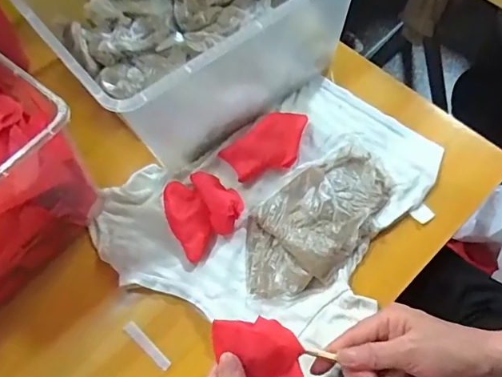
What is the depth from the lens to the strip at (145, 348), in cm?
43.5
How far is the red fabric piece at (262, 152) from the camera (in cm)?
50.1
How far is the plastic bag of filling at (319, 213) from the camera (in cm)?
46.8
